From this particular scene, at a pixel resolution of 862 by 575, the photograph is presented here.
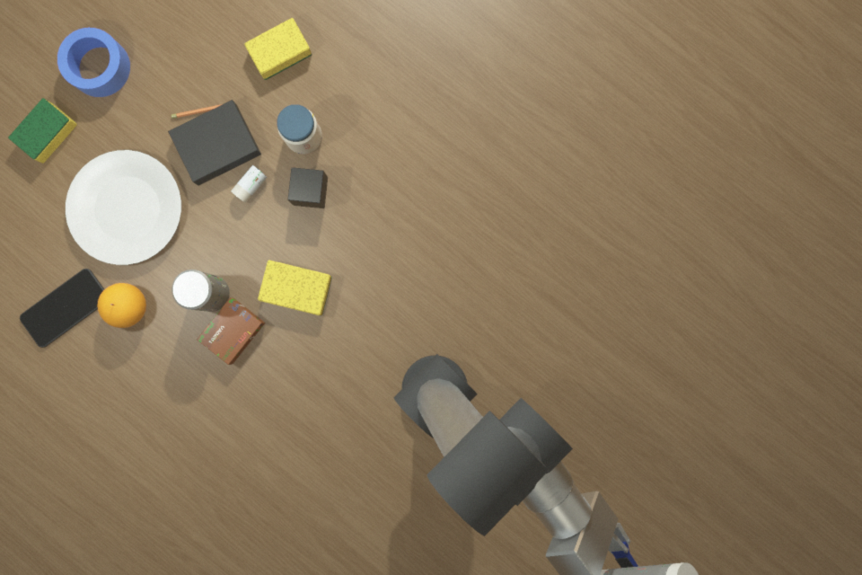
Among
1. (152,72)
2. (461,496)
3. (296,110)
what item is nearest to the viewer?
(461,496)

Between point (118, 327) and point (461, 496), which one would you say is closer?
point (461, 496)

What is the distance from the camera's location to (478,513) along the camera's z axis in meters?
0.77

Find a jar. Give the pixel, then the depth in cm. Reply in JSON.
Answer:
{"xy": [299, 128], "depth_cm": 129.9}

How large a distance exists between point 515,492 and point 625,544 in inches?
12.83

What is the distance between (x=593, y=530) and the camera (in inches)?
37.76

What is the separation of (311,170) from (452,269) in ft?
1.00

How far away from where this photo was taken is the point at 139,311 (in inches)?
52.14

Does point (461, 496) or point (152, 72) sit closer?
point (461, 496)

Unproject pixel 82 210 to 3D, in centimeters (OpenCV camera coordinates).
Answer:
(-62.7, -13.8, 137.3)

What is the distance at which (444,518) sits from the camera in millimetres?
1352

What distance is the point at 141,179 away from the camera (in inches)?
54.50

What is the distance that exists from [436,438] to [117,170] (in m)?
0.82

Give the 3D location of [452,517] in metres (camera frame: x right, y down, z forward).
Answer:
(0.039, 0.406, 1.352)

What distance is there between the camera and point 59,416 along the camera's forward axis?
1362 millimetres

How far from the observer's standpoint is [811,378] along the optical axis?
1.37 m

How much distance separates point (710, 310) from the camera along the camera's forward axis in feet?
4.51

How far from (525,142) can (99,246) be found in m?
0.79
